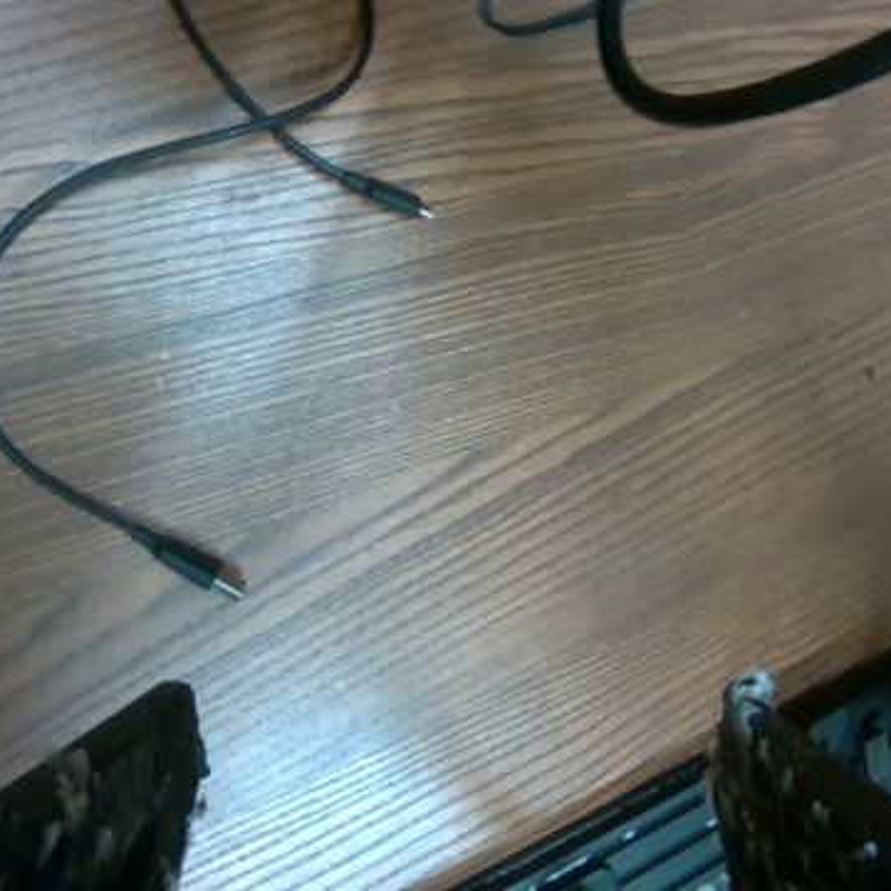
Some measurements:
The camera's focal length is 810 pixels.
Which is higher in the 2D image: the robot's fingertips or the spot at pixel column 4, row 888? the robot's fingertips
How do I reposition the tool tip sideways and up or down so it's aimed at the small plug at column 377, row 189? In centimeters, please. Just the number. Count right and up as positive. [-3.9, 2.0]
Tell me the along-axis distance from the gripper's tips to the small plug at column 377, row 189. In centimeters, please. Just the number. 28.4
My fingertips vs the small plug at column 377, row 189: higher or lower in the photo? lower
